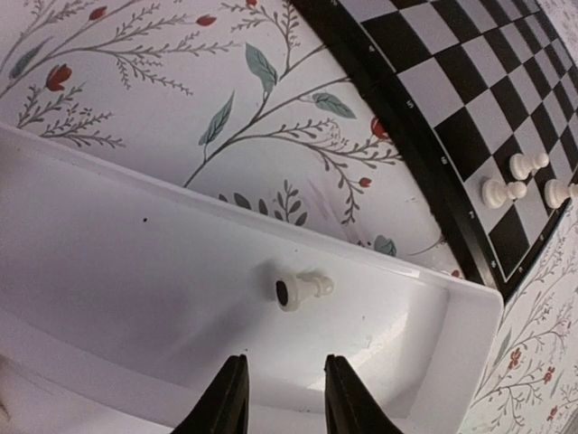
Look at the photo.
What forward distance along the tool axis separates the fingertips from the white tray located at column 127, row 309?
0.8in
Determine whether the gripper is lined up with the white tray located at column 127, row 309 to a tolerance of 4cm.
Nope
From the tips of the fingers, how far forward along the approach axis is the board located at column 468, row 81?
4.0in
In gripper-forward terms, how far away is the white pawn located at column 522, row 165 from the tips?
3.0in
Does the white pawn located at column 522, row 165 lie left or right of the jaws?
Right
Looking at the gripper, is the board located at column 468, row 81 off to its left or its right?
Right
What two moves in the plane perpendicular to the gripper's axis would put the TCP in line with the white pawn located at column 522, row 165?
5.3in to the right / 2.0in up
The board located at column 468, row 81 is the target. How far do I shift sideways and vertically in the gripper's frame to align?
4.1in to the right / 3.6in up
